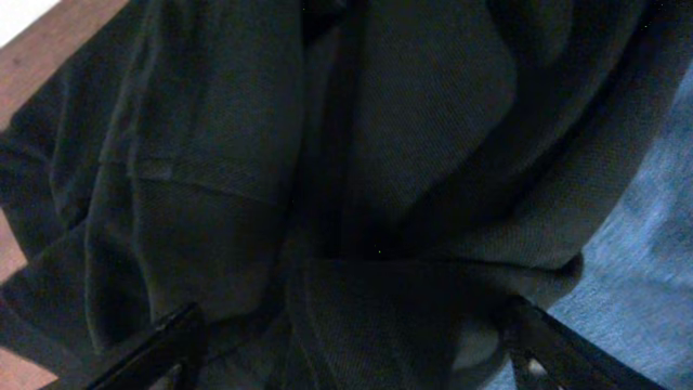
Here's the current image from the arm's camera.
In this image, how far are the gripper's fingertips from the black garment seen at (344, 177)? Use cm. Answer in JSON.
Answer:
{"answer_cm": 4.4}
